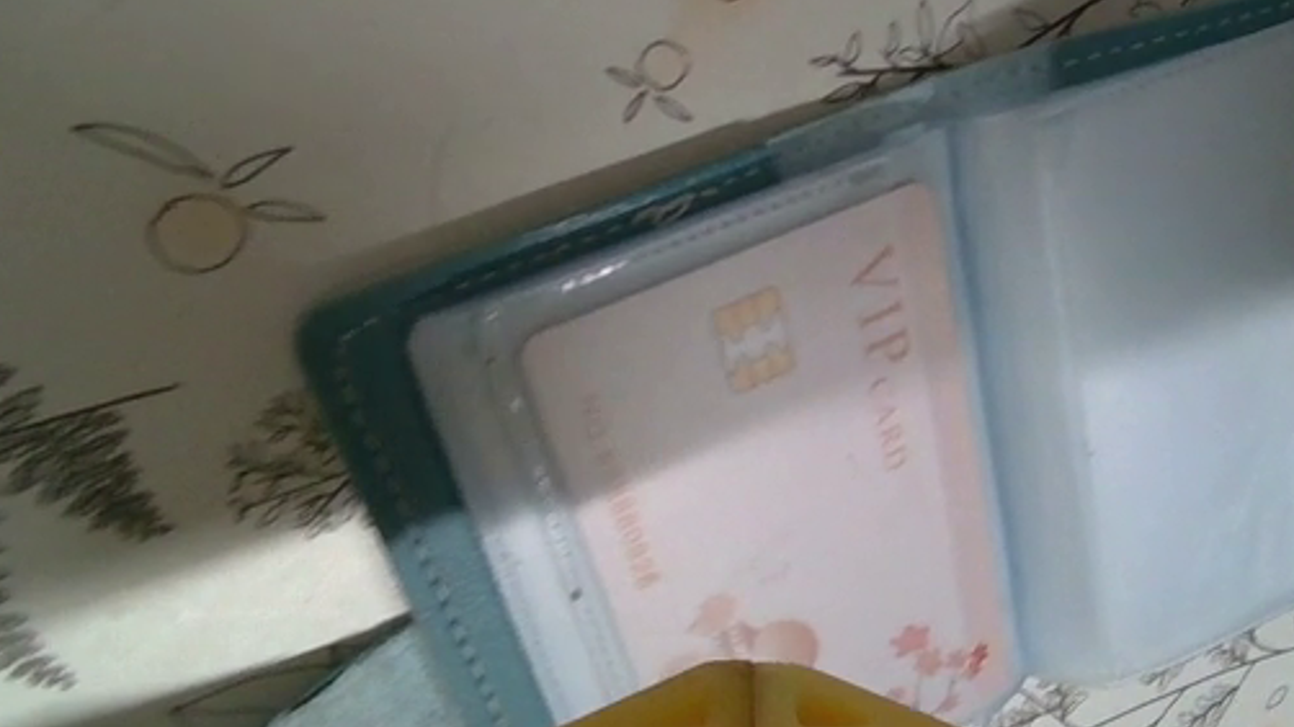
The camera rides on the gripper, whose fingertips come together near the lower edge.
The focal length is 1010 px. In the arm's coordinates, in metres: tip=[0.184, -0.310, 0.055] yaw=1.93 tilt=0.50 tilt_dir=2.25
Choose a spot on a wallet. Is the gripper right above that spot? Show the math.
Wallet: at (1037, 364)
Going straight down, the gripper lands at: (624, 555)
Error right in the image ≈ 0.058 m
Error up in the image ≈ 0.017 m
Image right, in the arm's axes = (cos(yaw), sin(yaw)) = (cos(1.93), sin(1.93)) = (-0.352, 0.936)
Image up, in the arm's axes = (-sin(yaw), cos(yaw)) = (-0.936, -0.352)
Move = error right × image right + error up × image up = 0.058 × (-0.352, 0.936) + 0.017 × (-0.936, -0.352) = (-0.036, 0.048) m
Goal = tip + move = (0.184, -0.310) + (-0.036, 0.048) = (0.148, -0.262) m
Distance to move = √((-0.036)² + 0.048²) = 0.060 m
Lined up (within 0.02 m)? 0.060 ≥ 0.02, so no
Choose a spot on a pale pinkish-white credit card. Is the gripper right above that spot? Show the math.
Pale pinkish-white credit card: at (761, 418)
Going straight down, the gripper lands at: (624, 555)
Error right in the image ≈ 0.018 m
Error up in the image ≈ 0.015 m
Image right, in the arm's axes = (cos(yaw), sin(yaw)) = (cos(1.93), sin(1.93)) = (-0.352, 0.936)
Image up, in the arm's axes = (-sin(yaw), cos(yaw)) = (-0.936, -0.352)
Move = error right × image right + error up × image up = 0.018 × (-0.352, 0.936) + 0.015 × (-0.936, -0.352) = (-0.020, 0.012) m
Goal = tip + move = (0.184, -0.310) + (-0.020, 0.012) = (0.164, -0.298) m
Distance to move = √((-0.020)² + 0.012²) = 0.023 m
Lined up (within 0.02 m)? 0.023 ≥ 0.02, so no
